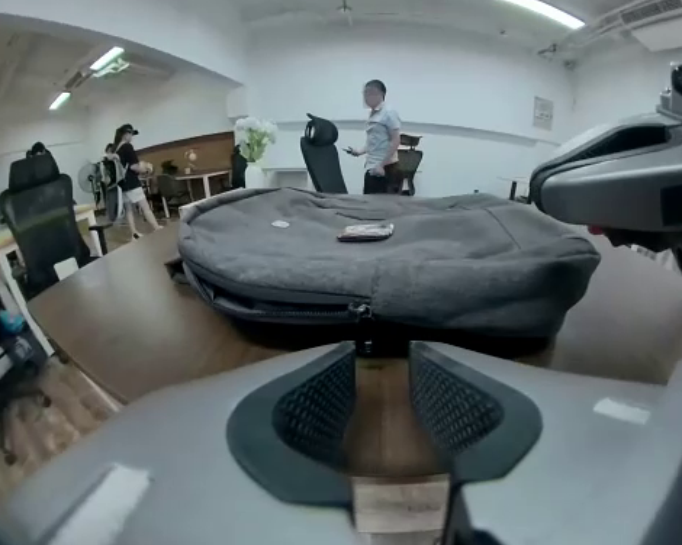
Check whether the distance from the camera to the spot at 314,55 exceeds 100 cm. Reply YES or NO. YES
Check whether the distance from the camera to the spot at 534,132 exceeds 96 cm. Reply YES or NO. YES
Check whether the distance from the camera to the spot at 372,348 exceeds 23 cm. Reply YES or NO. NO
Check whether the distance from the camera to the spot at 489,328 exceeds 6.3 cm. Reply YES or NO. YES
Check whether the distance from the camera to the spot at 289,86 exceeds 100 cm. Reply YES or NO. YES
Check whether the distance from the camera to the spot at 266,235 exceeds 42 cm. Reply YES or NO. NO
